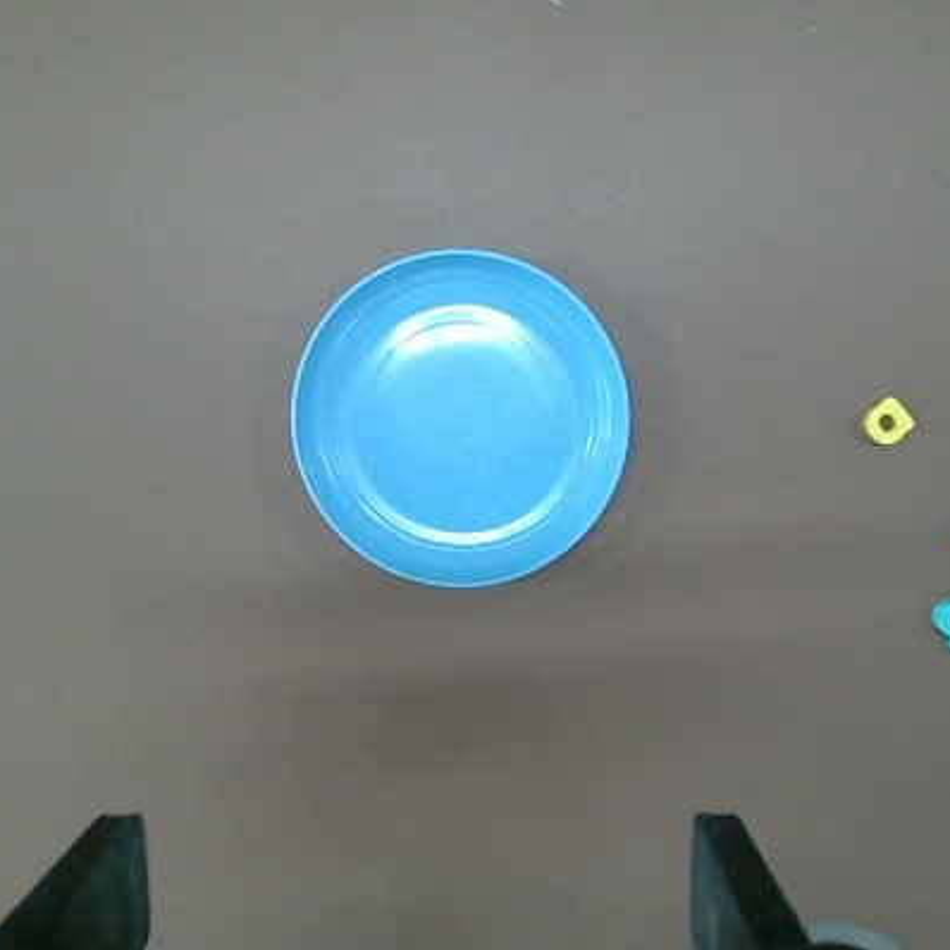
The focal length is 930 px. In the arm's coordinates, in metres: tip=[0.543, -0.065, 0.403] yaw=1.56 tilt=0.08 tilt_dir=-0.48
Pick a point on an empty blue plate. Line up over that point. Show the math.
Empty blue plate: at (464, 418)
Spot straight below the gripper: (487, 482)
Gap right in the image ≈ -0.013 m
Gap up in the image ≈ 0.038 m
Image right, in the arm's axes = (cos(yaw), sin(yaw)) = (cos(1.56), sin(1.56)) = (0.011, 1.000)
Image up, in the arm's axes = (-sin(yaw), cos(yaw)) = (-1.000, 0.011)
Move = gap right · image right + gap up · image up = -0.013 · (0.011, 1.000) + 0.038 · (-1.000, 0.011) = (-0.038, -0.013) m
Goal = tip + move = (0.543, -0.065) + (-0.038, -0.013) = (0.505, -0.078) m
Length of the move = √((-0.038)² + (-0.013)²) = 0.040 m
Lined up to begin with (within 0.02 m)? 0.040 ≥ 0.02, so no
